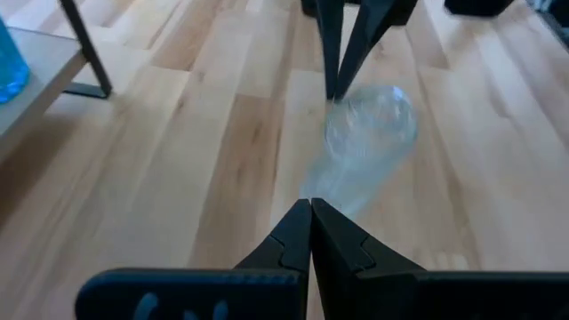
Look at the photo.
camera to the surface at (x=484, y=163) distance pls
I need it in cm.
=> 24.3 cm
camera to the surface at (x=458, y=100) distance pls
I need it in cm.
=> 28.8 cm
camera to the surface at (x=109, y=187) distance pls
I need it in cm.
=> 18.7 cm
